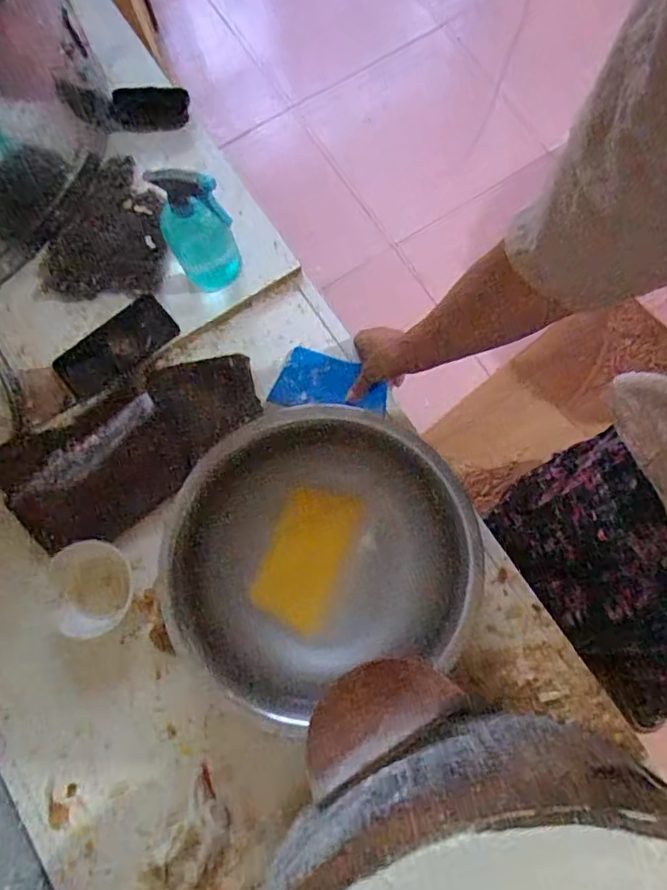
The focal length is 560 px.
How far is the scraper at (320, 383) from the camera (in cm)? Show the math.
Endpoints: (271, 387), (388, 395)
Real size ~ 15.6 cm
Size in the image = sqrt((388 - 271)**2 + (395 - 387)**2) = 117 px
Distance = focal length * real size / size in the image = 560 * 15.6 / 117 = 74.7 cm
